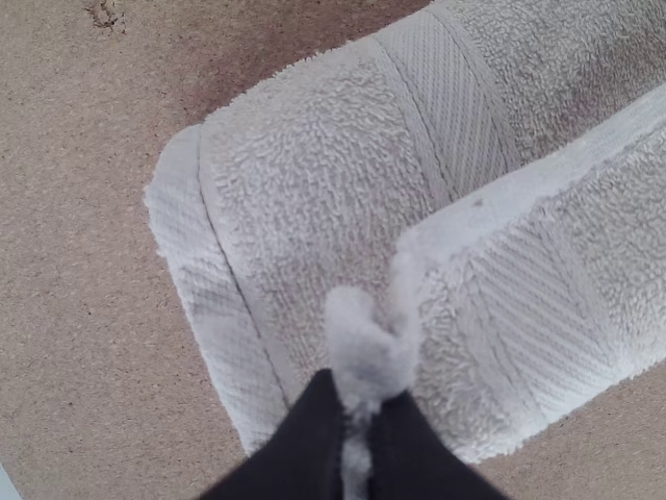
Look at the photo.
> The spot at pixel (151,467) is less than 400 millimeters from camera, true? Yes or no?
Yes
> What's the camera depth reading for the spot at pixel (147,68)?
That's 164 millimeters.
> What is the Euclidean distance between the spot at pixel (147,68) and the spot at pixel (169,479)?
148 millimeters or so.
